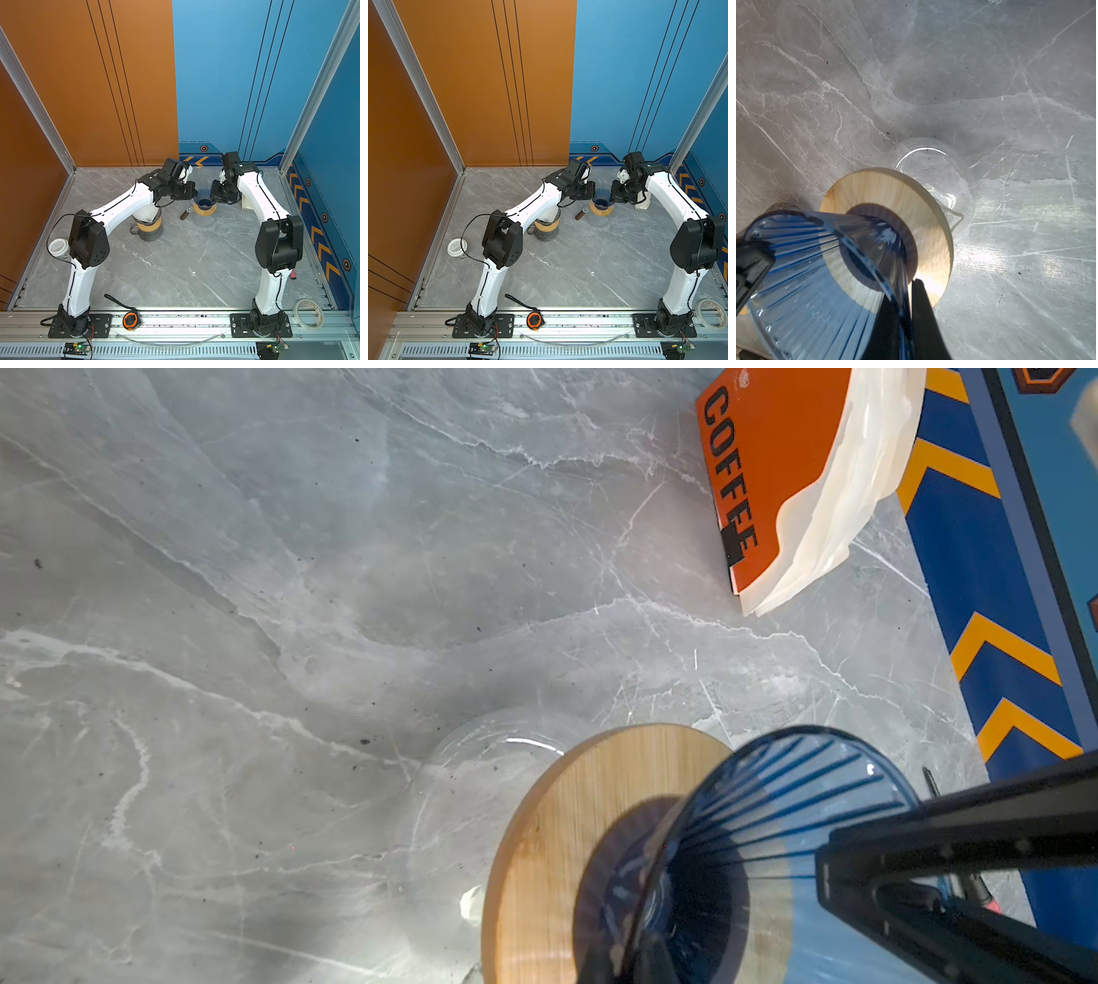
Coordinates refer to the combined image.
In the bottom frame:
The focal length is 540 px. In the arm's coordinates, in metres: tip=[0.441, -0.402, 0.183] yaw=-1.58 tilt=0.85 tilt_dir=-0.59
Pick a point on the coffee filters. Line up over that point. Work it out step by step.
Coffee filters: at (869, 427)
Going straight down, the gripper lands at: (522, 918)
Offset right in the image ~ 0.177 m
Offset up in the image ~ 0.192 m
Image right, in the arm's axes = (cos(yaw), sin(yaw)) = (cos(-1.58), sin(-1.58)) = (-0.009, -1.000)
Image up, in the arm's axes = (-sin(yaw), cos(yaw)) = (1.000, -0.009)
Move = offset right * image right + offset up * image up = 0.177 * (-0.009, -1.000) + 0.192 * (1.000, -0.009) = (0.190, -0.179) m
Target = tip + move = (0.441, -0.402) + (0.190, -0.179) = (0.631, -0.581) m
Length of the move = sqrt(0.190**2 + (-0.179)**2) = 0.261 m
Lined up to begin with (within 0.02 m)? 0.261 >= 0.02, so no
